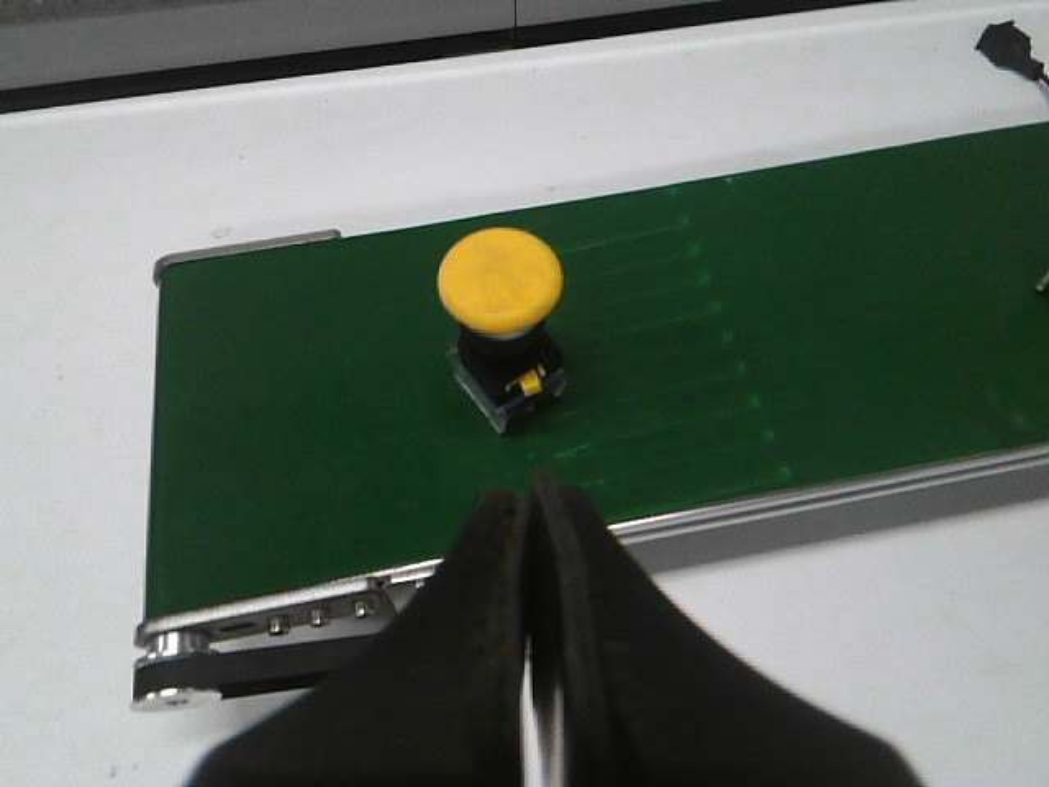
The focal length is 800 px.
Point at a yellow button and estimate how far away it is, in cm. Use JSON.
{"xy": [500, 277], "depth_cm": 24.5}
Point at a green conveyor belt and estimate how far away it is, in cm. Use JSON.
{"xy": [817, 320], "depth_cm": 32.1}
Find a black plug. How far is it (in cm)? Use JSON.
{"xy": [1003, 41], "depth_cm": 47.6}
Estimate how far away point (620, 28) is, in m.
0.51
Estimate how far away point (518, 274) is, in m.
0.24
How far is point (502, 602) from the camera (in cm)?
8.4
